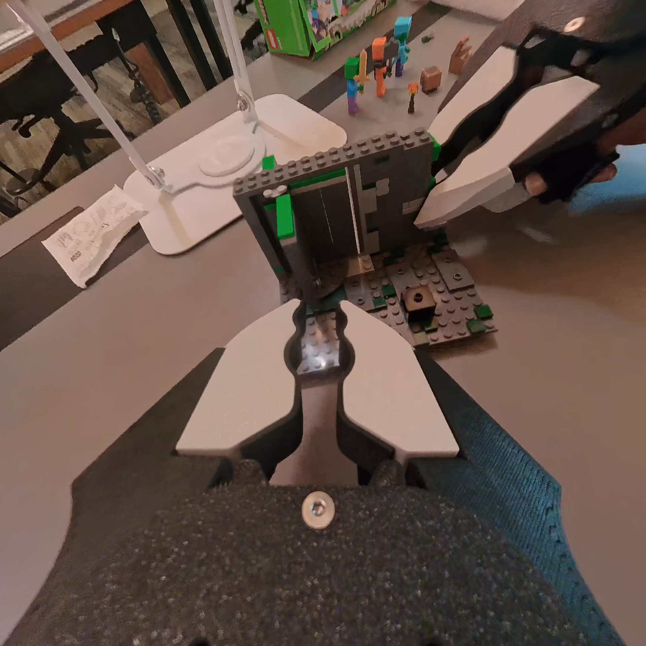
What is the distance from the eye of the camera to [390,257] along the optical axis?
0.649 ft

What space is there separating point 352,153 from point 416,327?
0.105 m

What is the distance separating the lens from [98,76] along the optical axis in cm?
247.6

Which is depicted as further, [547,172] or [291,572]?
[547,172]

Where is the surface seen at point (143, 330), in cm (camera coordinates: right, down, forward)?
(-14.6, 0.6, 22.1)

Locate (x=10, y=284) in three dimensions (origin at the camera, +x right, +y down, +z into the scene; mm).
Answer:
(-321, -40, 278)

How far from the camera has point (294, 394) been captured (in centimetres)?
7.7

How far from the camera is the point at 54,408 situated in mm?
203

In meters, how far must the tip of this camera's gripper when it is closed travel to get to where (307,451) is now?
0.087

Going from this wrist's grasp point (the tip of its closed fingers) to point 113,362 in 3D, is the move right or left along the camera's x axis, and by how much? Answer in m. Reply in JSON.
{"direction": "left", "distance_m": 0.163}

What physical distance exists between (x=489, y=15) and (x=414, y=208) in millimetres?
363

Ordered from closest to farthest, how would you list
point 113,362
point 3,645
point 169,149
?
point 3,645
point 113,362
point 169,149

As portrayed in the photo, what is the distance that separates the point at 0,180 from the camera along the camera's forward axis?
1948 millimetres

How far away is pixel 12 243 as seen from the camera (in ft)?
1.014

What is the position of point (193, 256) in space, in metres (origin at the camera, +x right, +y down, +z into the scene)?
(-0.119, -0.061, 0.249)

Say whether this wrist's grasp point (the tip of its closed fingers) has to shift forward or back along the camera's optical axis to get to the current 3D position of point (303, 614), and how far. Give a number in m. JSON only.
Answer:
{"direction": "back", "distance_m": 0.106}

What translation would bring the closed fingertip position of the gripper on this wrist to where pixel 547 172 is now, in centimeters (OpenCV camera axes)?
(12.0, -7.1, 0.0)

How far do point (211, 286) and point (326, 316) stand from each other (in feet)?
0.354

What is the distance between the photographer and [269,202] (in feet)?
0.509

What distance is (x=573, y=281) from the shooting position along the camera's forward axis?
17.5 cm

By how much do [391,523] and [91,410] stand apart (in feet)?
0.776

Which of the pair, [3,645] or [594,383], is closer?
[3,645]

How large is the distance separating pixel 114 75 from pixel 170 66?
1.757 m

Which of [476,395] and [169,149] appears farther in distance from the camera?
[169,149]

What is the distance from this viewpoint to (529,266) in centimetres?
18.5

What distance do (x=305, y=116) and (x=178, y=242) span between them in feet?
0.676

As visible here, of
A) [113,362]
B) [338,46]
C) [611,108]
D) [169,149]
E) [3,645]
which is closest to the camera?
[3,645]
